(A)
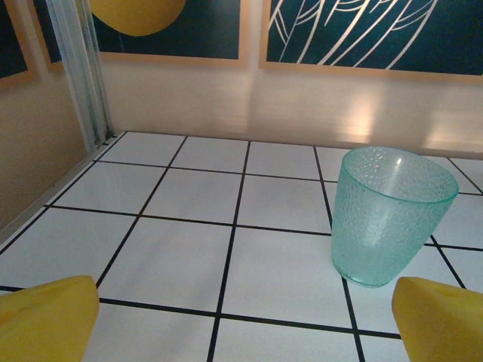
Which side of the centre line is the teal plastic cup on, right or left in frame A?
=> right
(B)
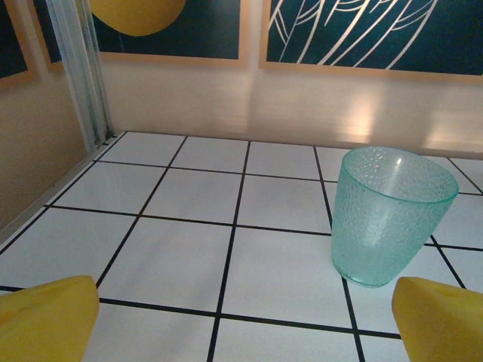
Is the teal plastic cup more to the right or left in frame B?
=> right
